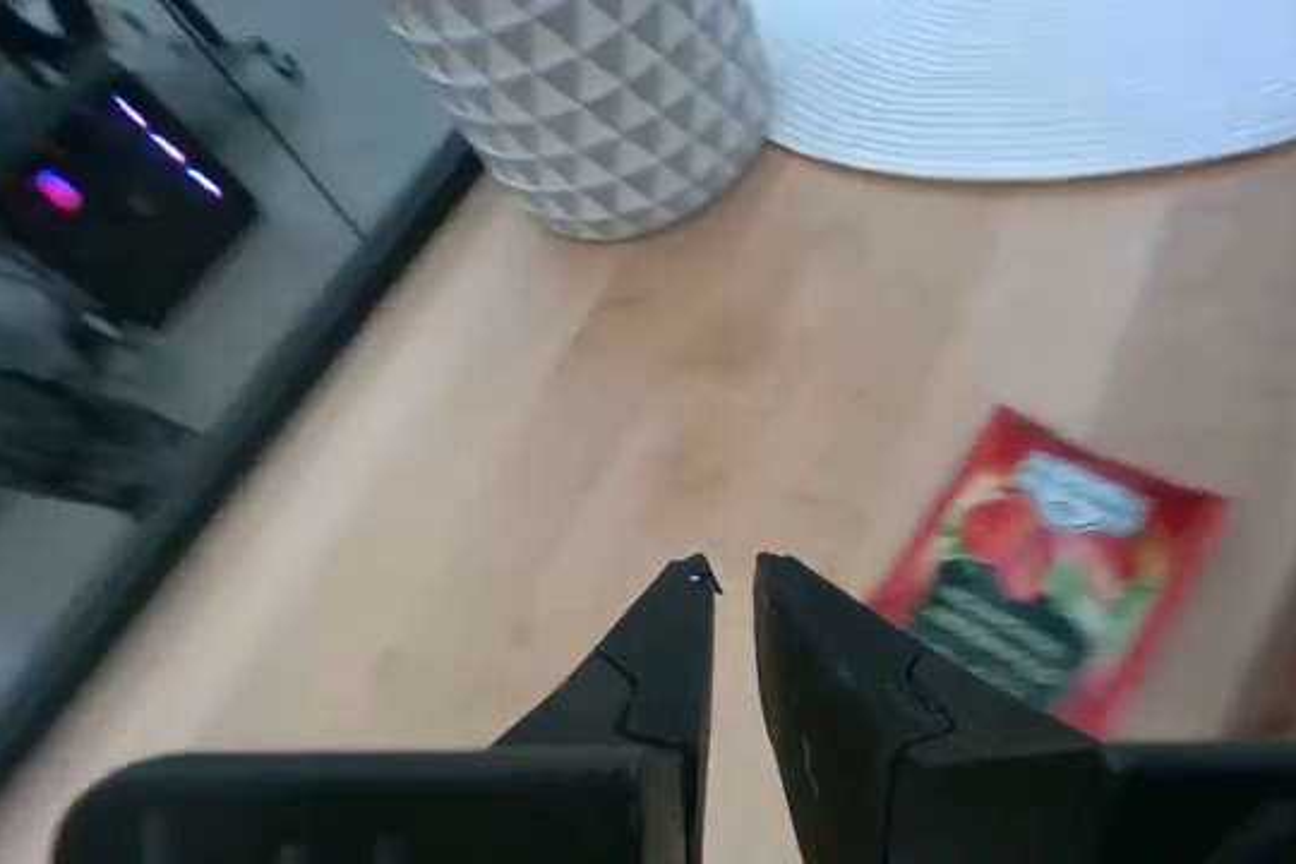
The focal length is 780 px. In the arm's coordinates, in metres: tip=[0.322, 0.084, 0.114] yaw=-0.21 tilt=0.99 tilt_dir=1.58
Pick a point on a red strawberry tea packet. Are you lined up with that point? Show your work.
Red strawberry tea packet: at (1042, 574)
Spot straight below the gripper: (838, 760)
Error right in the image ≈ 0.061 m
Error up in the image ≈ 0.043 m
Image right, in the arm's axes = (cos(yaw), sin(yaw)) = (cos(-0.21), sin(-0.21)) = (0.978, -0.208)
Image up, in the arm's axes = (-sin(yaw), cos(yaw)) = (0.208, 0.978)
Move = error right × image right + error up × image up = 0.061 × (0.978, -0.208) + 0.043 × (0.208, 0.978) = (0.069, 0.029) m
Goal = tip + move = (0.322, 0.084) + (0.069, 0.029) = (0.391, 0.113) m
Distance to move = √(0.069² + 0.029²) = 0.075 m
Lined up (within 0.02 m)? 0.075 ≥ 0.02, so no
